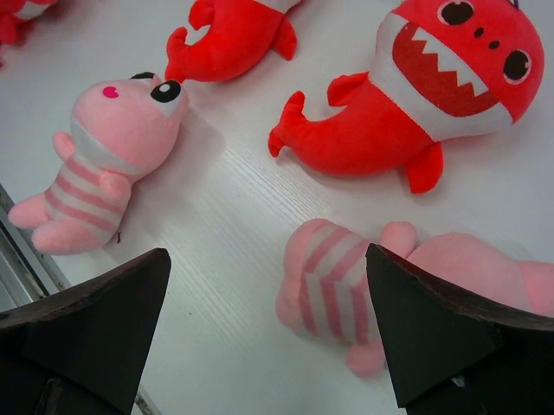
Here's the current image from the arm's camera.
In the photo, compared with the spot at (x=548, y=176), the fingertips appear lower.
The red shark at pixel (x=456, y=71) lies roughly 20 cm from the fingertips.
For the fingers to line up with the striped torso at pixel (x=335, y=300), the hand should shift 4 cm to the right.
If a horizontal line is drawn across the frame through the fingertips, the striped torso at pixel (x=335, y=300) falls below it.
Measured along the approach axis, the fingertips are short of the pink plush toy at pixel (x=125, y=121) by 17 cm.
